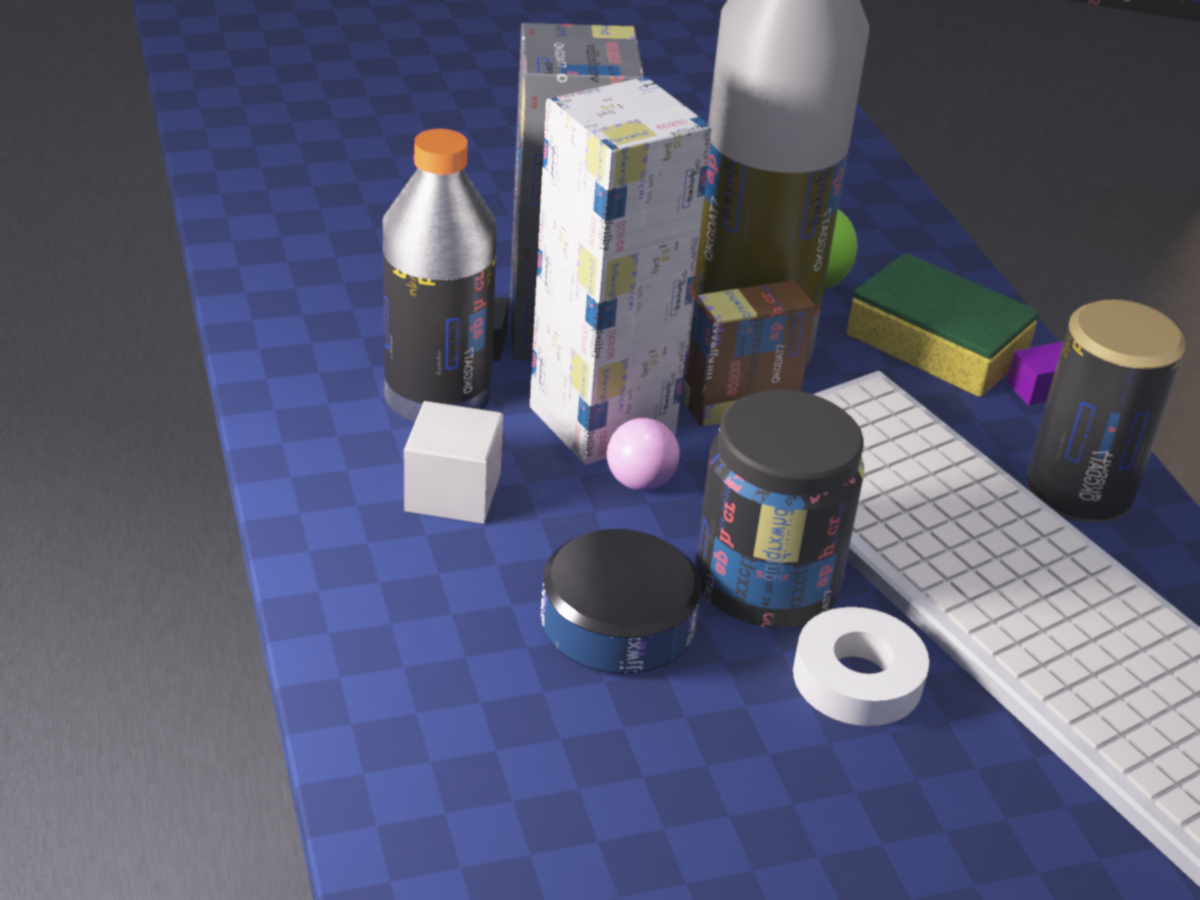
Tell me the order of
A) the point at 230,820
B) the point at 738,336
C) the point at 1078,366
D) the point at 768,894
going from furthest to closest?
the point at 230,820
the point at 738,336
the point at 1078,366
the point at 768,894

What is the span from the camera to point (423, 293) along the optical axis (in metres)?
1.026

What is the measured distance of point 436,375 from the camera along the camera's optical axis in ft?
3.485

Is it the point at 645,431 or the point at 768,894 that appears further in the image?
the point at 645,431

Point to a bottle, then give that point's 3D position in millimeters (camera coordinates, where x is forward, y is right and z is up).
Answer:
(438, 283), at (1021, -94, 97)

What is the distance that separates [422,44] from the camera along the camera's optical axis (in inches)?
59.11

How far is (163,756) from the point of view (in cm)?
182.5

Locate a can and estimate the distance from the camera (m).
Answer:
(620, 601), 0.920 m

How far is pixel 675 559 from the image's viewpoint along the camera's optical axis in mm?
949

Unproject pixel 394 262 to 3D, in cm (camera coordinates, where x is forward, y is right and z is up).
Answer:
(102.5, -12.1, 11.0)

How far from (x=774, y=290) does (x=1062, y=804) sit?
0.366 meters

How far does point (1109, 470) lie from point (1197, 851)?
10.15 inches

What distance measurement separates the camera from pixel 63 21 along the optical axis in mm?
3153

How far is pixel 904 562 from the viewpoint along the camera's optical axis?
98.8cm

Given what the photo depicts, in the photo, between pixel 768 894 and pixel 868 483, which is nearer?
pixel 768 894

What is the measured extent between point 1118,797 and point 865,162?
658 millimetres

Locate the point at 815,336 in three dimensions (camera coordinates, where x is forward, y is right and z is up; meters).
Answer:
(1.164, 0.144, 0.076)

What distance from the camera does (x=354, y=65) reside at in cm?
146.2

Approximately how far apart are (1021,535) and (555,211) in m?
0.328
